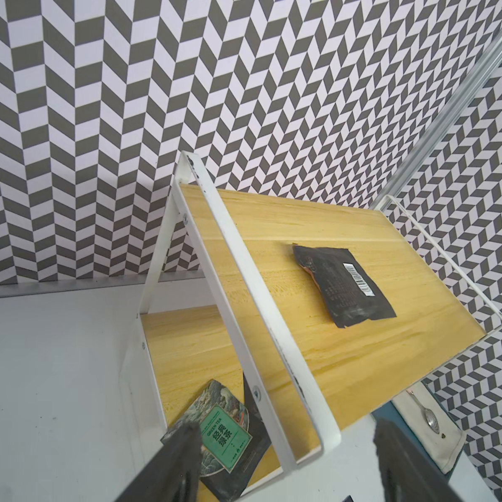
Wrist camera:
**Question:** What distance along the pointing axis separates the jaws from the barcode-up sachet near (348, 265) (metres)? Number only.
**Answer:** 0.169

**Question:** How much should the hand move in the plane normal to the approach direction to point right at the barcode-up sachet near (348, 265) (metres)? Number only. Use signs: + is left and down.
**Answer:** (-0.075, 0.034)

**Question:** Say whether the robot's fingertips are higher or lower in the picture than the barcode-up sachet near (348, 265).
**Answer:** lower

